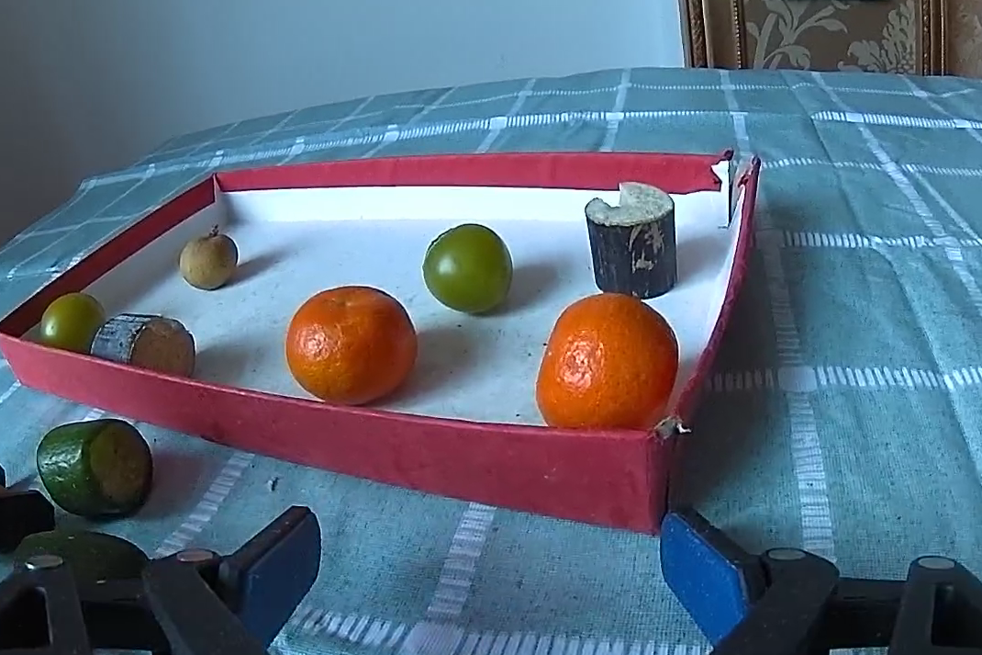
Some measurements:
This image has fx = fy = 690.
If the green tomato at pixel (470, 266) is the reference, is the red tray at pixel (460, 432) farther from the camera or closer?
closer
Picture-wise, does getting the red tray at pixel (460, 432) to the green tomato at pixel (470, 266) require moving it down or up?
up
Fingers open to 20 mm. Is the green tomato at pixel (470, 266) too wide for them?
Yep.
